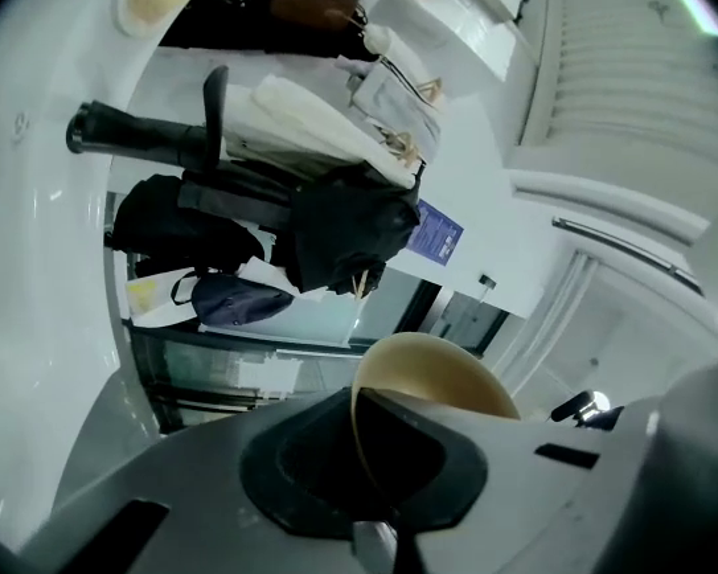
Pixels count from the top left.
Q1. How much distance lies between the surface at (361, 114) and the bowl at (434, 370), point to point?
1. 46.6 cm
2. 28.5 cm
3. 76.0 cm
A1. 3. 76.0 cm

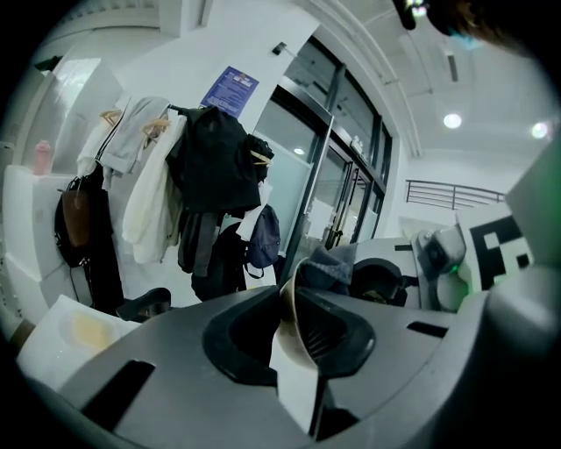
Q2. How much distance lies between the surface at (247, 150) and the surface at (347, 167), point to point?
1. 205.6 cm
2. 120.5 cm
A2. 1. 205.6 cm

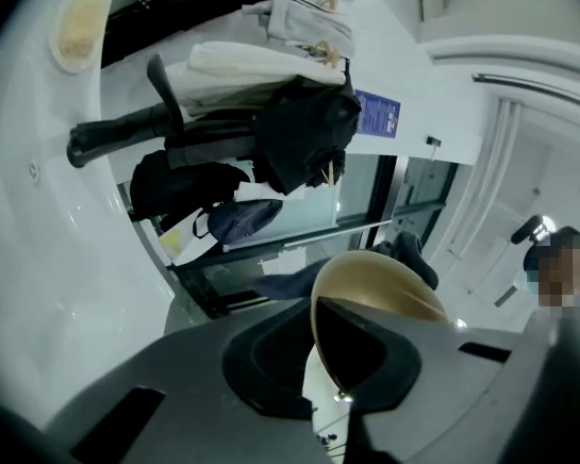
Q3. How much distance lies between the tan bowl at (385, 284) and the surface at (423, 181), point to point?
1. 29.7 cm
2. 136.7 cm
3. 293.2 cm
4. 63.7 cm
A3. 3. 293.2 cm

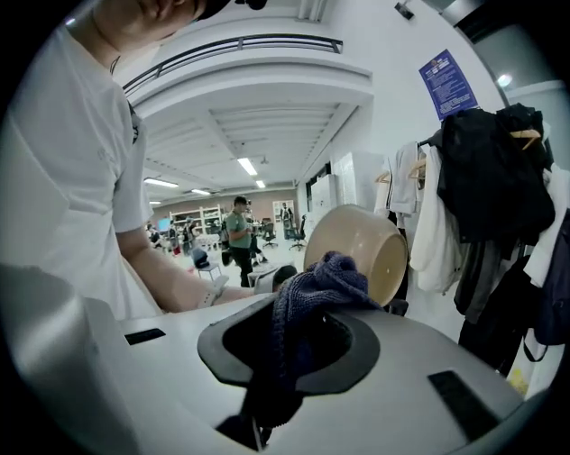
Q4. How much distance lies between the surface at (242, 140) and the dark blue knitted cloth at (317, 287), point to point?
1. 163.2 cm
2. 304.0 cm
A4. 2. 304.0 cm

